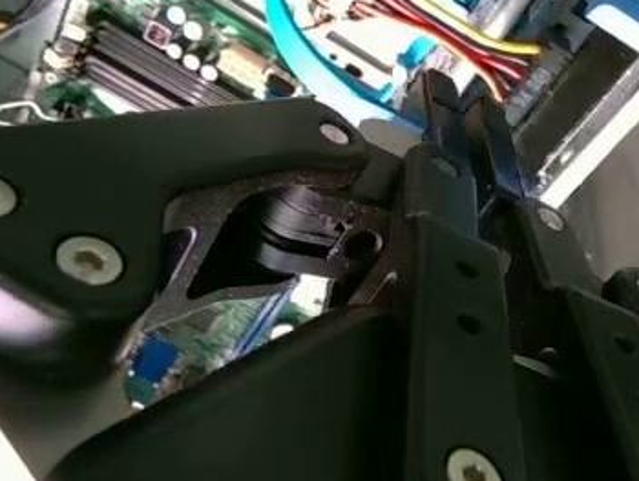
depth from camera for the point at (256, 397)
7.5 centimeters.

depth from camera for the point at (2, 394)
7.4 centimeters.

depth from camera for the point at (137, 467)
6.5 centimeters.

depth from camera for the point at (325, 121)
11.7 centimeters.

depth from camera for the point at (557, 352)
9.8 centimeters.

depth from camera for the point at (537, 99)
17.0 centimeters.

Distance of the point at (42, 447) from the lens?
7.2 centimeters.

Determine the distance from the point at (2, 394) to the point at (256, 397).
2.4 centimeters.

